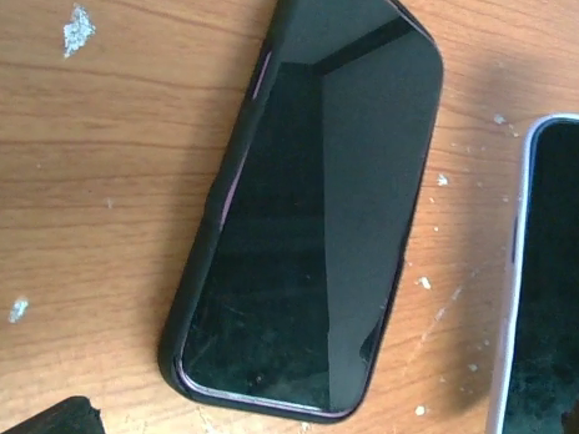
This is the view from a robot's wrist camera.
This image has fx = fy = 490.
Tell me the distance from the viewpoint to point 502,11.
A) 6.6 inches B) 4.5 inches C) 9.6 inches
C
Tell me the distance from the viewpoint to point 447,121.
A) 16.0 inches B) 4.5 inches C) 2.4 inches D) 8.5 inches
D
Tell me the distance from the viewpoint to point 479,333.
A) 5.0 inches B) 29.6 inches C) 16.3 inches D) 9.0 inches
D
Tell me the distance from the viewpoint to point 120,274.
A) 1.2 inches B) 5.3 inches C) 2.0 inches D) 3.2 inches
B
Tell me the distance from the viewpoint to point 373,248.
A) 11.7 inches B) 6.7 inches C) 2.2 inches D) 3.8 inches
B
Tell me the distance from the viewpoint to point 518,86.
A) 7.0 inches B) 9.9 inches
B
